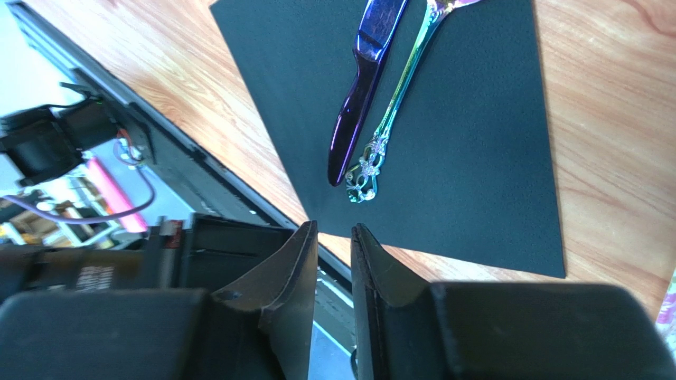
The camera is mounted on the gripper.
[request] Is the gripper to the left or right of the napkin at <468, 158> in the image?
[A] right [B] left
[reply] [B] left
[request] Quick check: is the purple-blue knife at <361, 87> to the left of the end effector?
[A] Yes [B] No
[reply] [B] No
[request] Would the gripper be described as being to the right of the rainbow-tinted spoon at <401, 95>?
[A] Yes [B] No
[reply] [B] No
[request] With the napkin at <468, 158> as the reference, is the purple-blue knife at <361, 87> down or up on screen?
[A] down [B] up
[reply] [B] up
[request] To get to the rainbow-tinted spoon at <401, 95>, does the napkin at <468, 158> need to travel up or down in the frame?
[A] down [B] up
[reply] [B] up
